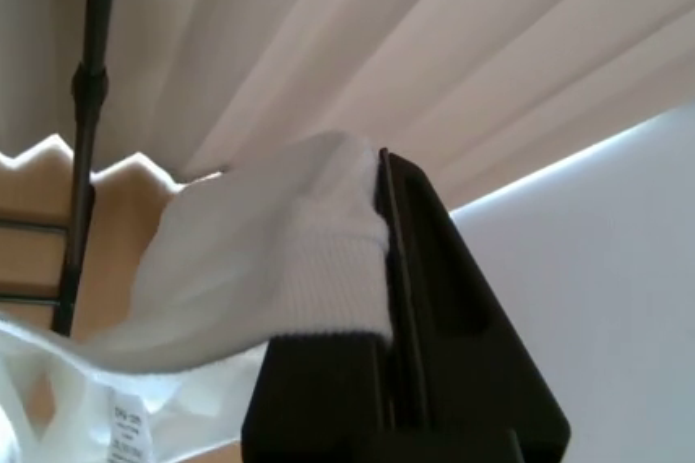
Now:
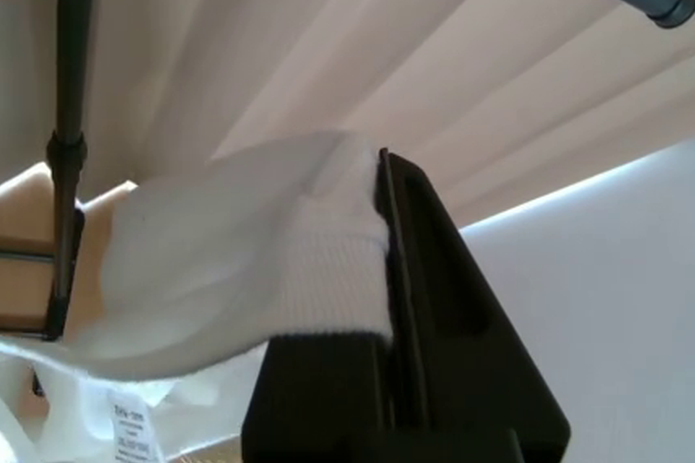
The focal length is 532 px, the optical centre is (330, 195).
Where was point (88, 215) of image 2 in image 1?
[99, 187]
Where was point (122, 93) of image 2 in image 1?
[136, 59]
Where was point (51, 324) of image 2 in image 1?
[63, 293]
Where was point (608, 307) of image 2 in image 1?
[608, 273]
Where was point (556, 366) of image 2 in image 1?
[558, 334]
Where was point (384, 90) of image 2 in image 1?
[387, 52]
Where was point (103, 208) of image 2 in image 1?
[115, 181]
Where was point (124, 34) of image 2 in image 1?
out of view
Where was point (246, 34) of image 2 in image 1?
out of view
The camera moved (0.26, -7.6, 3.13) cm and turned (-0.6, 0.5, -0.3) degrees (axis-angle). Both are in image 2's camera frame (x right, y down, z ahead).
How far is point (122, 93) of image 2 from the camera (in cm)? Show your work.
Match in image 1: (136, 59)
Lens distortion: small
Corrected for the turn = (136, 59) rotated by (0.6, -0.5, 0.3) degrees = (131, 52)
Shift in y = 52 − 93 = -41 px
Pixels from centre = 52 − 195 = -143 px
Depth = (focal length × move down − pixels from centre × move ahead) ÷ shift = (532 × (-7.6) − (-143) × 3.13) ÷ (-41) = (-4043.2 − (-447.59)) ÷ (-41) = -3595.61 ÷ (-41) = 87.7 cm
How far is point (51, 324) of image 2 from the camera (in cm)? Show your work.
Match in image 1: (63, 293)
Lens distortion: small
Corrected for the turn = (63, 293) rotated by (0.6, -0.5, 0.3) degrees = (57, 286)
Shift in y = 286 − 324 = -38 px
Pixels from centre = 286 − 195 = 91 px
Depth = (focal length × move down − pixels from centre × move ahead) ÷ shift = (532 × (-7.6) − 91 × 3.13) ÷ (-38) = (-4043.2 − 284.83) ÷ (-38) = -4328.03 ÷ (-38) = 113.9 cm
